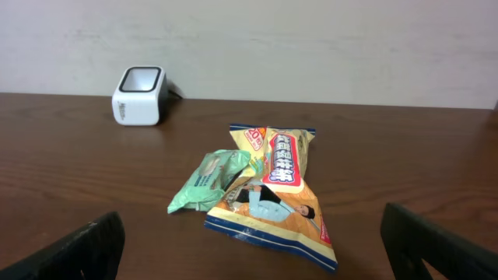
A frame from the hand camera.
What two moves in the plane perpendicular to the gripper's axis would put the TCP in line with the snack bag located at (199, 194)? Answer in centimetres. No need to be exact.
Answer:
left 6 cm, down 11 cm
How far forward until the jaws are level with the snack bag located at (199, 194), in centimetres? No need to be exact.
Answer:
17 cm
